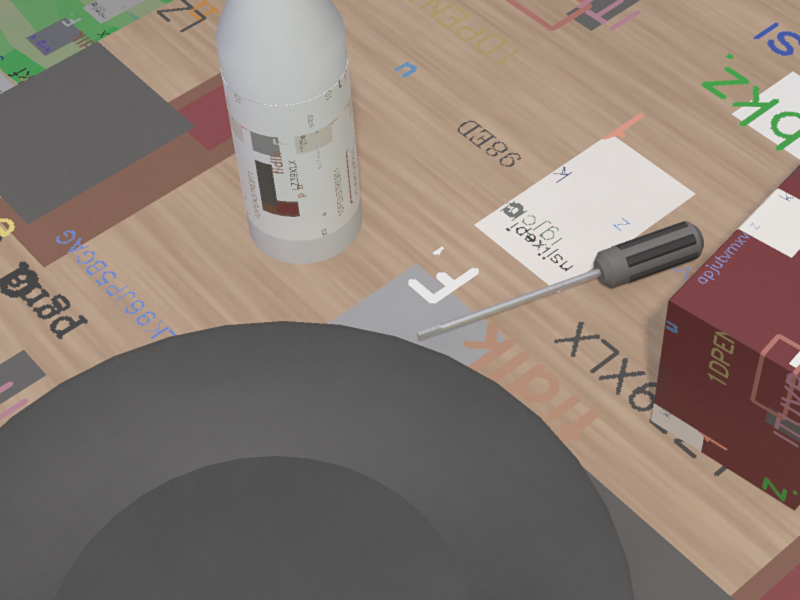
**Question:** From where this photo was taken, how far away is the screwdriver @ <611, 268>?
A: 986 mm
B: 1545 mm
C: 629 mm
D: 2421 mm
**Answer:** C: 629 mm

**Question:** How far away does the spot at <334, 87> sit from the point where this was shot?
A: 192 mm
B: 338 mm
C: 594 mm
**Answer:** C: 594 mm

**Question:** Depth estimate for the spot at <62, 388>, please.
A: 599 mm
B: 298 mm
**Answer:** A: 599 mm

